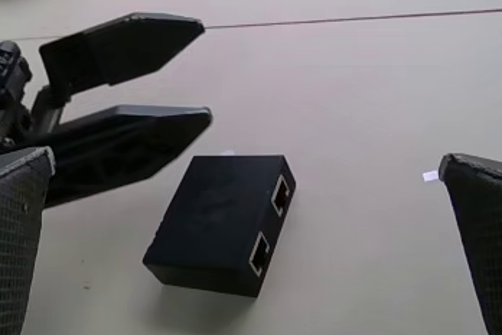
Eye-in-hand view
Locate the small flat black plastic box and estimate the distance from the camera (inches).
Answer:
(221, 221), 8.7 inches
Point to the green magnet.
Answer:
not in frame
